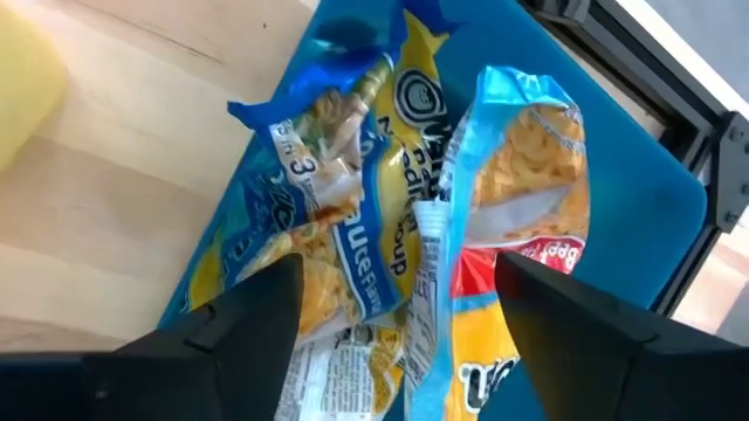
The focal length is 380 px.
Lateral shift needed to align the end effector with the packet located at <516, 147> (cm)? right 3.1
camera view, up or down, to get the fingers pointed at the packet located at <516, 147> up
How far must I push the gripper forward so the fingertips line up with the packet located at <516, 147> (cm)? Digits only. 1.5
